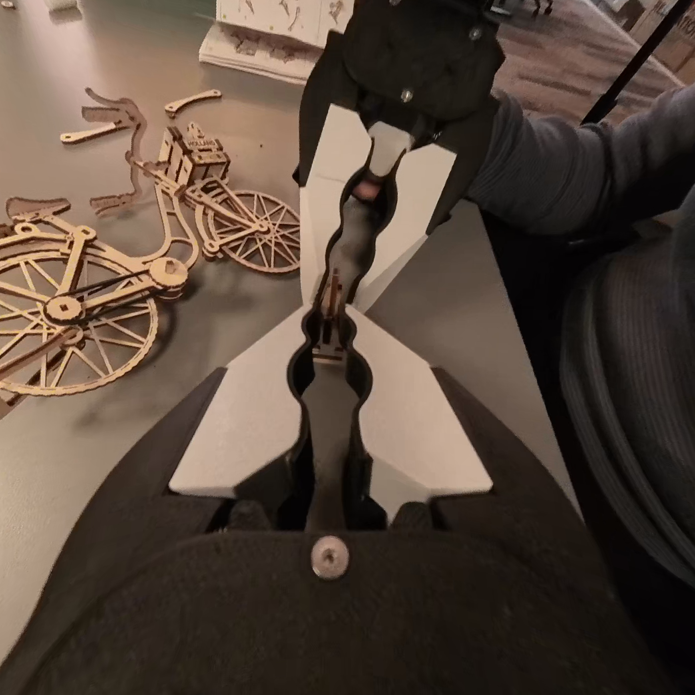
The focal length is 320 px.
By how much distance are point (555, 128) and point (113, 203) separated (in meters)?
0.345

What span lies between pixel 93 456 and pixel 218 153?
0.569 feet

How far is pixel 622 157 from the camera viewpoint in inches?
11.66

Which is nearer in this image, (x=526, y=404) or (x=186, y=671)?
(x=186, y=671)

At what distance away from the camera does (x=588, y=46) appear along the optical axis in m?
3.263

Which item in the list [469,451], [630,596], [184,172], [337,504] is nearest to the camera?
[469,451]

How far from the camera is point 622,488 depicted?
0.815 ft

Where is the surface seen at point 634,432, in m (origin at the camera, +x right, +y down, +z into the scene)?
(0.202, 0.059, 0.239)

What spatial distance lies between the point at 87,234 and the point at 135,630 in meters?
0.166

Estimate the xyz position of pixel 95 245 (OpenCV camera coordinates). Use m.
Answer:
(-0.119, -0.048, 0.145)

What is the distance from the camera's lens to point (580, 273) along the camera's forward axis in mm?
329

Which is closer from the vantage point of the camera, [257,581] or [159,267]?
[257,581]

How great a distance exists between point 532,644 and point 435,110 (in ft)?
0.610

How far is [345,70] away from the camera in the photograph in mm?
148

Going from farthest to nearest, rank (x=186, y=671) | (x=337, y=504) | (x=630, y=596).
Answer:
(x=630, y=596) → (x=337, y=504) → (x=186, y=671)

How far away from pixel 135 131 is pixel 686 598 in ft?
1.550

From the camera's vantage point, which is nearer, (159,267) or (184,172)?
(159,267)

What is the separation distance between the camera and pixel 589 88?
2655 millimetres

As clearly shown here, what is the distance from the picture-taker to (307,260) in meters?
0.161

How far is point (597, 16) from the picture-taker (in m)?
3.947

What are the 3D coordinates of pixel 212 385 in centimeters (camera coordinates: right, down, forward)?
(-3.8, 1.0, 8.8)

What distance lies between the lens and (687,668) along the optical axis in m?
0.246

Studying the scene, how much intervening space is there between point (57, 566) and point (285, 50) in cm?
44.8
